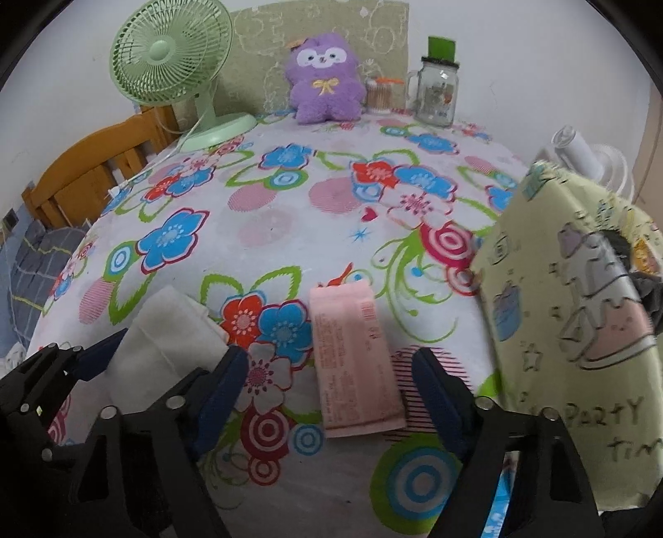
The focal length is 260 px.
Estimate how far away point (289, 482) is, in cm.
9.7
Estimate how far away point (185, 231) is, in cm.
22.0
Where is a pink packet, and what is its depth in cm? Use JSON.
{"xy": [360, 397], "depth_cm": 11.5}
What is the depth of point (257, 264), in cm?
18.6
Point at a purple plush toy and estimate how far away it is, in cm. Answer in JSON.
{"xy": [321, 71], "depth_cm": 33.3}
